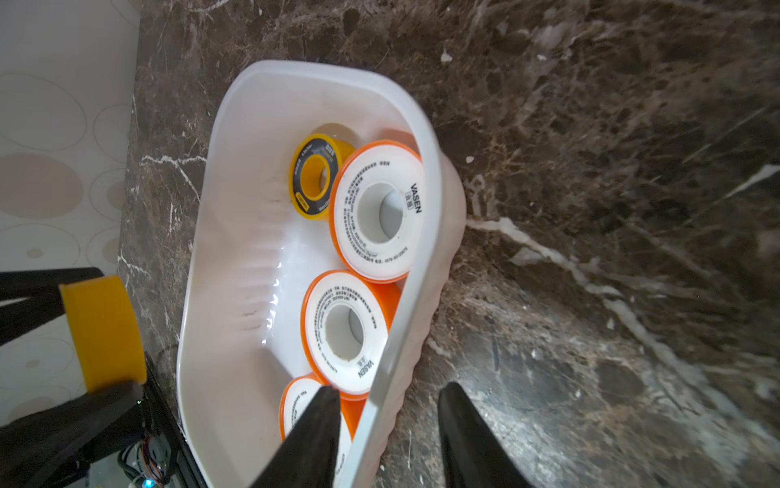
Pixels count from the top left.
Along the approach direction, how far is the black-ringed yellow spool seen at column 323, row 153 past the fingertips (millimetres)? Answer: 122 millimetres.
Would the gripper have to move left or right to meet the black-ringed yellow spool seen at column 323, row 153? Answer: Left.
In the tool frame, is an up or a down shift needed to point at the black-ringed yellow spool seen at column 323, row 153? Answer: Up.
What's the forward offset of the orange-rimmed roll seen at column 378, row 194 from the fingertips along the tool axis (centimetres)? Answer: 9.1 centimetres.
